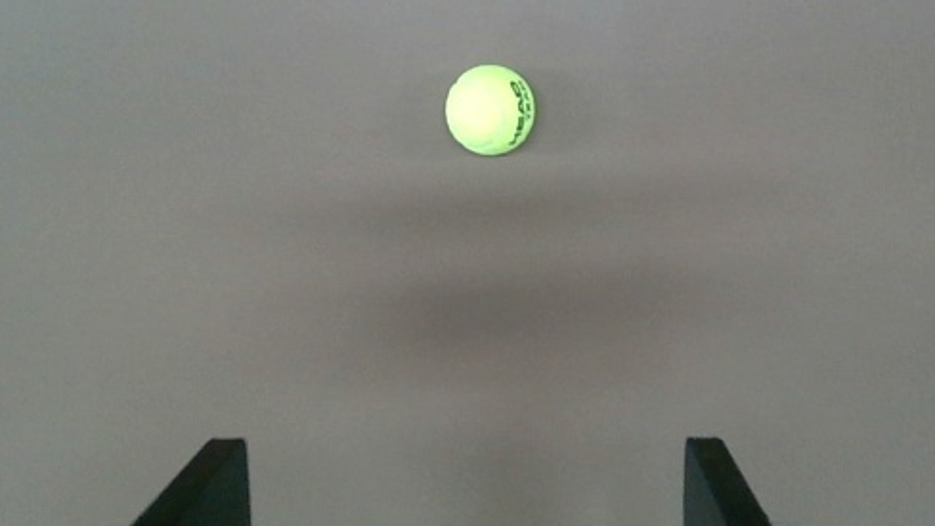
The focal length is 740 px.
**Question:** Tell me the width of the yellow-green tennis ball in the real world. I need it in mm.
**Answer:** ~64 mm

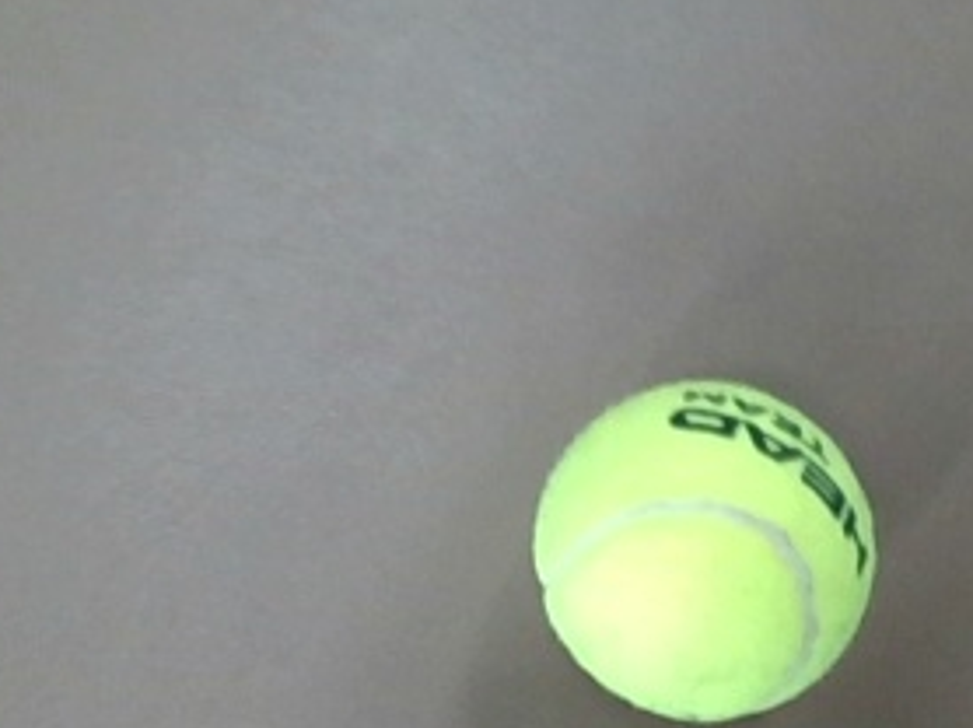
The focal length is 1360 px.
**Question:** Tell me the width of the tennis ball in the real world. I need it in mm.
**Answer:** ~64 mm

